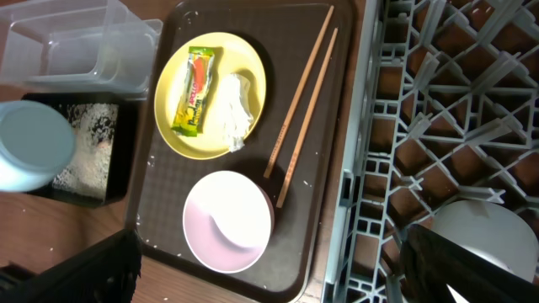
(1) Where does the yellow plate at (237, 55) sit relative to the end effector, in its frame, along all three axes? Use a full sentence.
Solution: Move the gripper 0.045 meters left, 0.032 meters up and 0.338 meters forward.
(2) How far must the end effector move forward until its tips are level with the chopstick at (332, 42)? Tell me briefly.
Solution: About 0.298 meters, forward only.
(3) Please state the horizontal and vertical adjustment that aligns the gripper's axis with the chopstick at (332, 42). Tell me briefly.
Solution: Move 0.080 meters right and 0.052 meters up.
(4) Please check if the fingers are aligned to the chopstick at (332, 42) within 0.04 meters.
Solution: no
